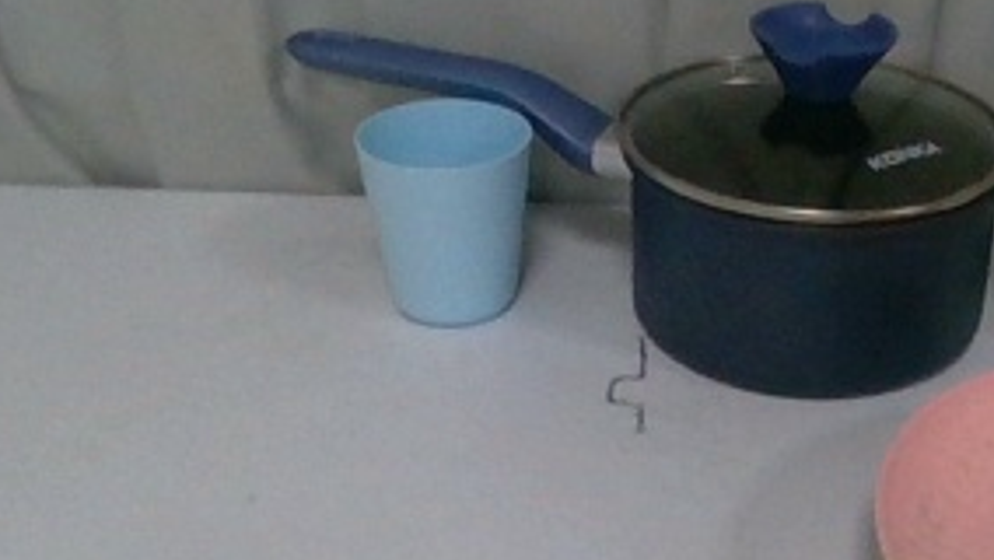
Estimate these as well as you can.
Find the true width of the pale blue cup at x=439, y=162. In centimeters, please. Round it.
around 6 cm
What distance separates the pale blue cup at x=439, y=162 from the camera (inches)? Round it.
around 25 in
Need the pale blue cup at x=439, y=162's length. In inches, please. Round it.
around 4 in
